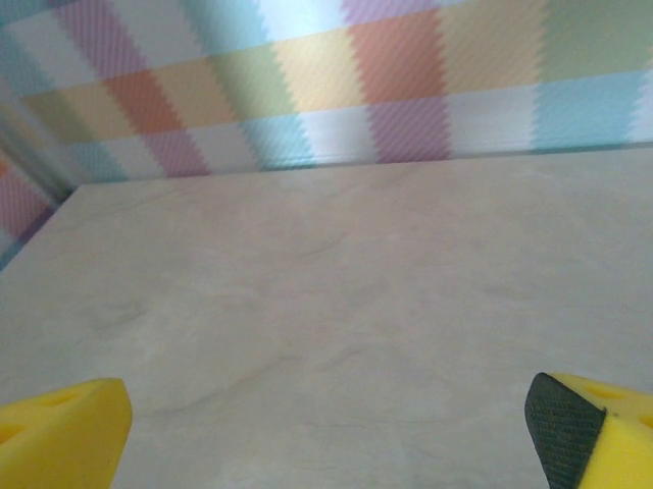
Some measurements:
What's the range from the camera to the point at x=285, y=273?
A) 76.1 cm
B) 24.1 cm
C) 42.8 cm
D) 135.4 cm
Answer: C
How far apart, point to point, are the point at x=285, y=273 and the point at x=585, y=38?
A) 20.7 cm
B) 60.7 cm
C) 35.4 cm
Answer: C
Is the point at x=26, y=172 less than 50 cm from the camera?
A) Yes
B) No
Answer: B
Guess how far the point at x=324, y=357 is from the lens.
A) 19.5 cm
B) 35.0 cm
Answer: B
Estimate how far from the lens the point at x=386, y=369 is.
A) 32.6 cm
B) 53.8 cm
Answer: A
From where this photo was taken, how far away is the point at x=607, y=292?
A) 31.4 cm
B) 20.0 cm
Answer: A
